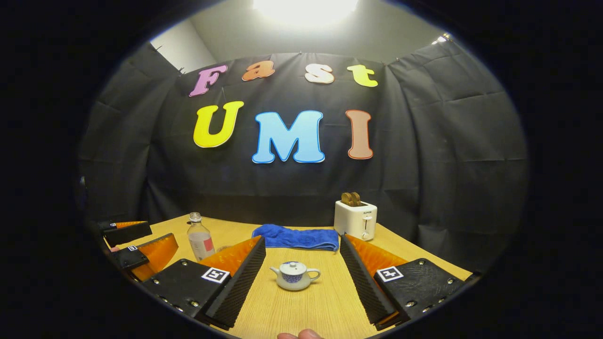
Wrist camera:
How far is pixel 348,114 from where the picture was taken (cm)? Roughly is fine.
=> Maybe 76 cm.
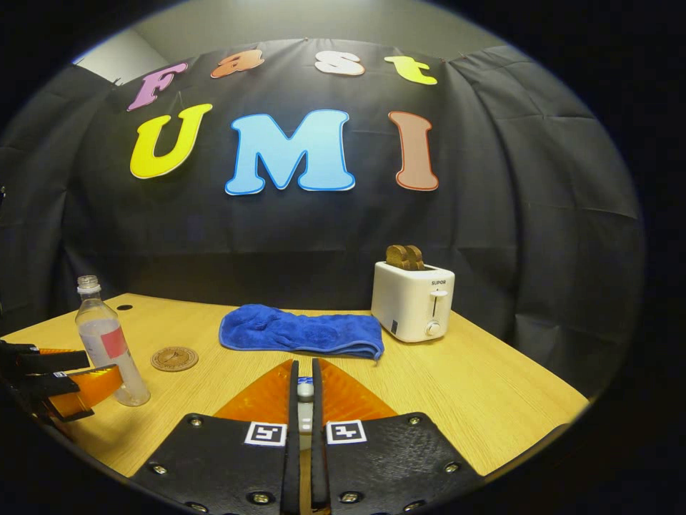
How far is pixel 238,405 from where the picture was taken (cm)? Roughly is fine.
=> Maybe 7 cm.
